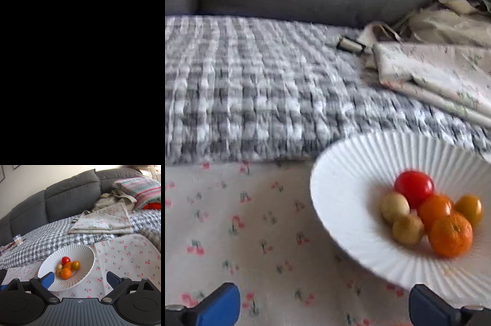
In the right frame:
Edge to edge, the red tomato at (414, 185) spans 34 millimeters.
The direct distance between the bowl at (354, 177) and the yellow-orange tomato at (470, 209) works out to 113 millimeters.
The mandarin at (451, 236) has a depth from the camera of 272 millimeters.
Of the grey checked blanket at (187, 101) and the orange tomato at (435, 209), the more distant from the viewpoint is the grey checked blanket.
